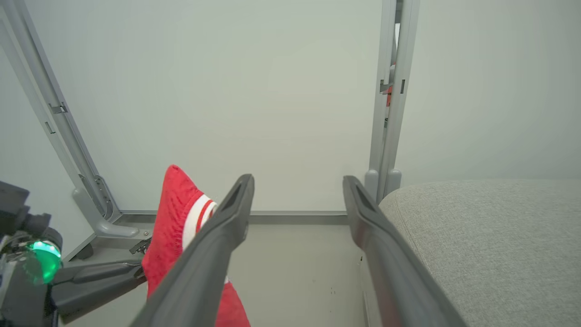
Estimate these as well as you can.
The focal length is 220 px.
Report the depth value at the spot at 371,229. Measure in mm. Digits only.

78

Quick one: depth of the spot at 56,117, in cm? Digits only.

64.1

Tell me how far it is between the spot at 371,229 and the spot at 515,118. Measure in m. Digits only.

0.776

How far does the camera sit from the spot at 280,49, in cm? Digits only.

56.5

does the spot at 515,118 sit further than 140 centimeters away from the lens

No

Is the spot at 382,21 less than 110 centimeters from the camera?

Yes

